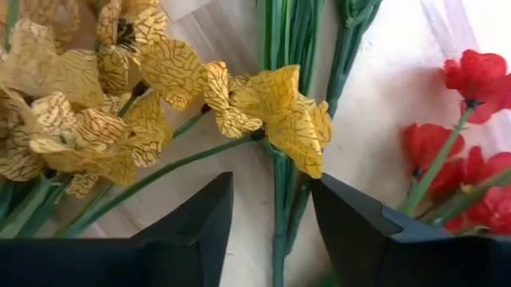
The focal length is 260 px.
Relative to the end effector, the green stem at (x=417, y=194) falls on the right.
